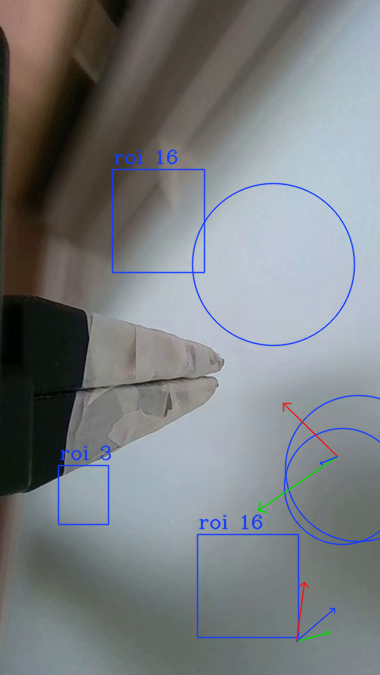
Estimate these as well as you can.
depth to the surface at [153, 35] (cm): 62
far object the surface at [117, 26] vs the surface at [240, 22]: surface at [117, 26]
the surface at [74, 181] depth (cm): 89
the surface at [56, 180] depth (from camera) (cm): 100
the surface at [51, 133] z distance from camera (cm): 84
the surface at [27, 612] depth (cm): 58
